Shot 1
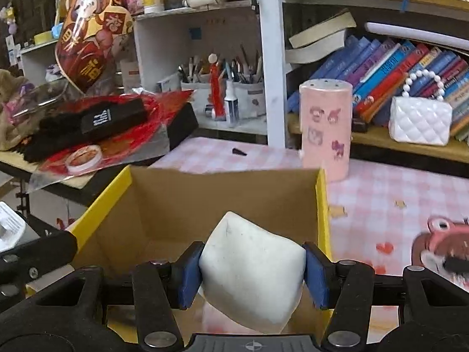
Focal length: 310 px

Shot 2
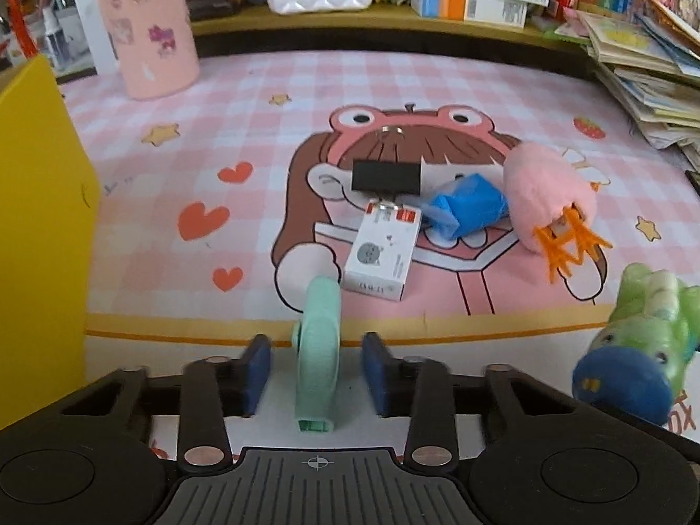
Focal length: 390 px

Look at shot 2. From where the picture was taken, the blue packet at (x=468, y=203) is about 196 millimetres away.
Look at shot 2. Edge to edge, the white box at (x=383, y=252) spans 30 millimetres.
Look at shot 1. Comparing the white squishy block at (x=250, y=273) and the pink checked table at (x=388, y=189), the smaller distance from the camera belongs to the white squishy block.
